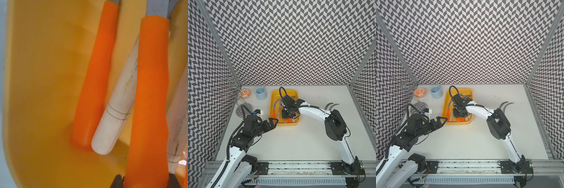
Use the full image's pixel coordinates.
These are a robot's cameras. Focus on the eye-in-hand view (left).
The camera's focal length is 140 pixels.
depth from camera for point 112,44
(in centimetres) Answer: Roughly 14.2 centimetres
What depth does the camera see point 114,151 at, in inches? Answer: Roughly 6.3 inches
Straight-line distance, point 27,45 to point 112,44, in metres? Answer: Roughly 0.071 metres
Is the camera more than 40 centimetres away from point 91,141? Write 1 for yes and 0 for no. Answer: 0
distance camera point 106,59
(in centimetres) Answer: Roughly 14.5 centimetres
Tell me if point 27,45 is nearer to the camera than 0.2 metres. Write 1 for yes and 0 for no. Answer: 1
